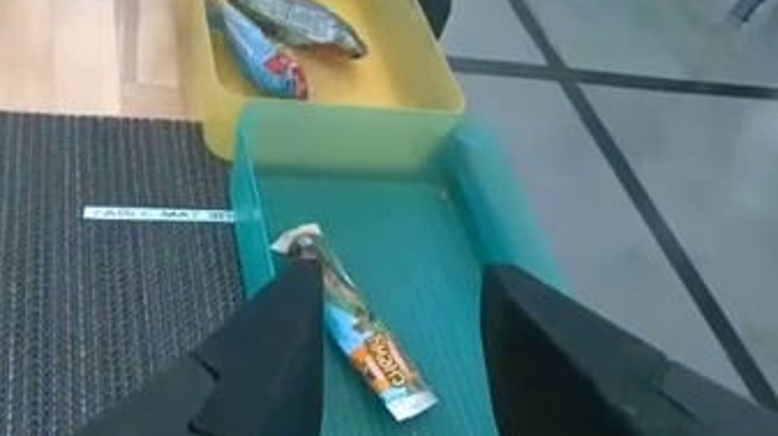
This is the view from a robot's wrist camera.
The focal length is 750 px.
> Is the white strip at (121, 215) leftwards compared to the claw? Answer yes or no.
Yes.
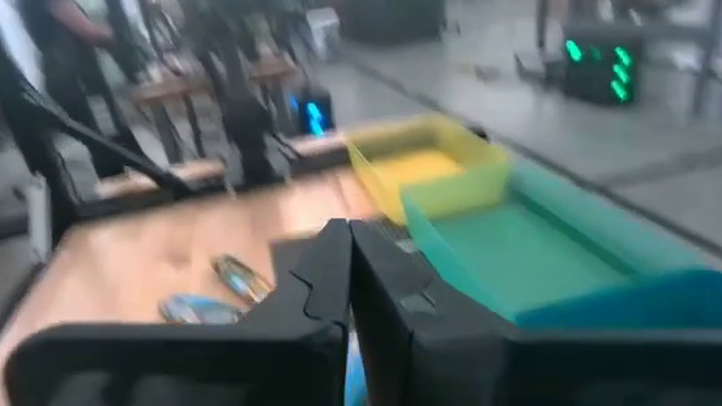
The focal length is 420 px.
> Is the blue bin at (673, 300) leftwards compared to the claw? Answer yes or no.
No.
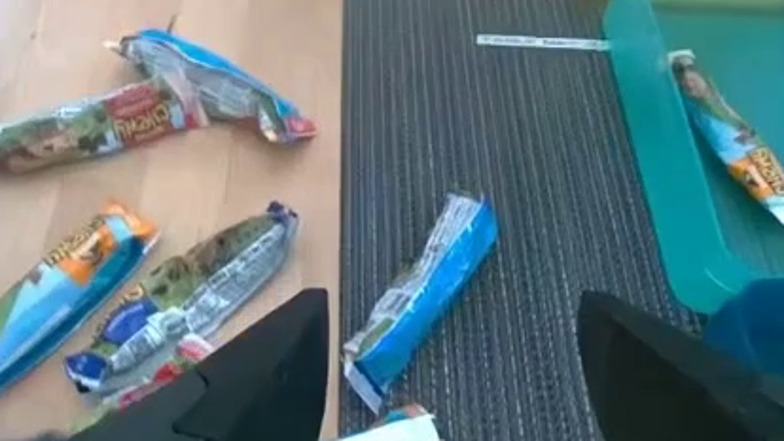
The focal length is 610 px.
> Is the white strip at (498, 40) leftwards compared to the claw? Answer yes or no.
No.
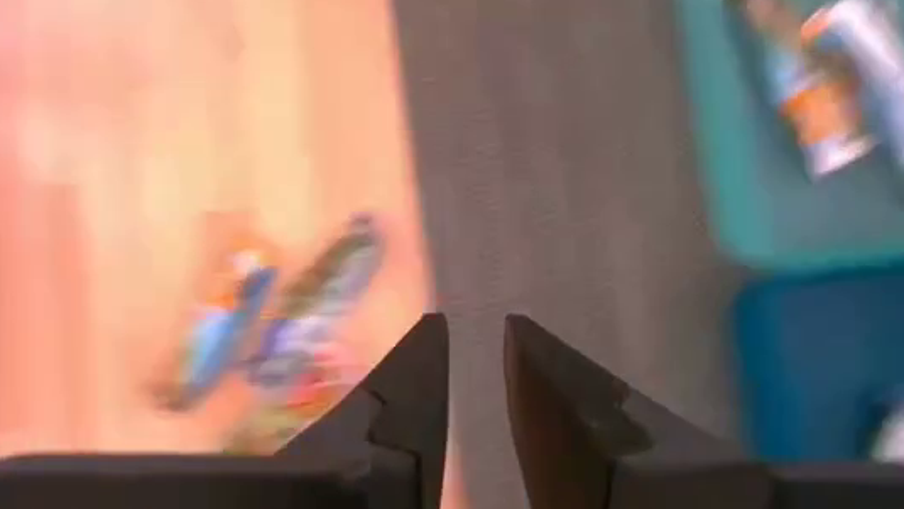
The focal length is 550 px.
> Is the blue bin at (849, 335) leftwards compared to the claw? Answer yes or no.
No.
